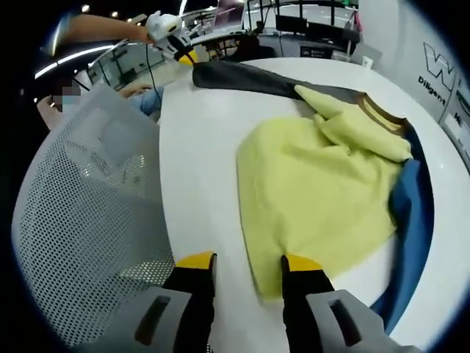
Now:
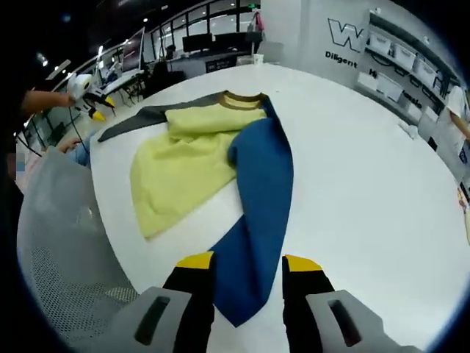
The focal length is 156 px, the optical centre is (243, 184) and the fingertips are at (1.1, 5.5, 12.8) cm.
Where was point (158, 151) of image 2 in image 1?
[296, 145]
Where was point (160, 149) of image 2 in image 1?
[299, 143]
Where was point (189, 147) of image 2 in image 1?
[351, 165]
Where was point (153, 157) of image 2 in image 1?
[282, 148]
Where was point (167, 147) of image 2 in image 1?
[313, 147]
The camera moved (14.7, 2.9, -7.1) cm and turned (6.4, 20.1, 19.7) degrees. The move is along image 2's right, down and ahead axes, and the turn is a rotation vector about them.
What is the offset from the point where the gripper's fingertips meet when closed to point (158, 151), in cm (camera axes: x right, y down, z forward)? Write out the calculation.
Same point in image 1: (296, 145)
Lens distortion: too large to triangulate
Depth by eye ≈ 26.1 cm
Right of the camera ≈ -16.2 cm
Down from the camera ≈ -6.3 cm
Offset = (right, down, depth) - fingertips = (-16.2, -6.3, 26.1) - (1.1, 5.5, 12.8) = (-17.3, -11.8, 13.3) cm
Would closing now pinch that exact spot? no
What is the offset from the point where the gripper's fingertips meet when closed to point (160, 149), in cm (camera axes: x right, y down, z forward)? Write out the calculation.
Same point in image 1: (299, 143)
Lens distortion: too large to triangulate
Depth by eye ≈ 26.3 cm
Right of the camera ≈ -16.0 cm
Down from the camera ≈ -6.6 cm
Offset = (right, down, depth) - fingertips = (-16.0, -6.6, 26.3) - (1.1, 5.5, 12.8) = (-17.1, -12.1, 13.5) cm
Would closing now pinch that exact spot? no
